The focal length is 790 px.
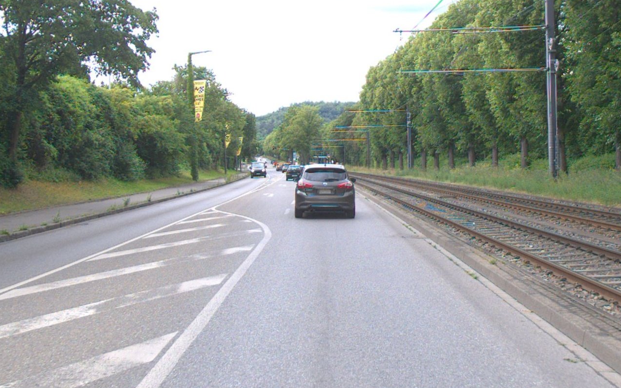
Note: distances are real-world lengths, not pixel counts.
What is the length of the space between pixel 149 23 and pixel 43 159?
943cm

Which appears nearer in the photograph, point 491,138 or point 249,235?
point 249,235

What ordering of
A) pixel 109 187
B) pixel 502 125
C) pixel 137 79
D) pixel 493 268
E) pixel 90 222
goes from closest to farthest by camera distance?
pixel 493 268, pixel 90 222, pixel 137 79, pixel 109 187, pixel 502 125

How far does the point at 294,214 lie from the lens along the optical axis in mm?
24477

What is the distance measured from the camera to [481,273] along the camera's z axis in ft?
36.8

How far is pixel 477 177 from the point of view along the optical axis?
165ft

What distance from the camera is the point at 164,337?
7.12m

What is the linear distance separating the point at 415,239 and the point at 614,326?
9.37m

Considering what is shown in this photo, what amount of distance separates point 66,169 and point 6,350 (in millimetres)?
34619

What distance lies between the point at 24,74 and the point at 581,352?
28.7m

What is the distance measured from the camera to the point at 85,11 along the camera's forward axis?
28176 millimetres

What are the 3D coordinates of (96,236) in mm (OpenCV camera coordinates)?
(-4992, 928, 18697)

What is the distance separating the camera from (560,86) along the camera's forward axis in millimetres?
42844

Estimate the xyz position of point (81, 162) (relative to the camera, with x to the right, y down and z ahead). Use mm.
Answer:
(-11718, -1563, 41049)

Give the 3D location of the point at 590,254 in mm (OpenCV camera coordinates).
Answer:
(5107, 1051, 14250)

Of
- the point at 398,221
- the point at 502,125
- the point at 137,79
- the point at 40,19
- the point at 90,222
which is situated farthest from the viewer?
the point at 502,125

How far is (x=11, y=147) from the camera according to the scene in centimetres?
3125

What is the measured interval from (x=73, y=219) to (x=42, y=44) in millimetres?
10479

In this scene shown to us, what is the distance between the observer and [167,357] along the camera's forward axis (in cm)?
652

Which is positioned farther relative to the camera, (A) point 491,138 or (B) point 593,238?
(A) point 491,138

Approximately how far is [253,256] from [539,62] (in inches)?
1380

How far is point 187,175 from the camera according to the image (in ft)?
248

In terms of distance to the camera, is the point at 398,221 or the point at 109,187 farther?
the point at 109,187
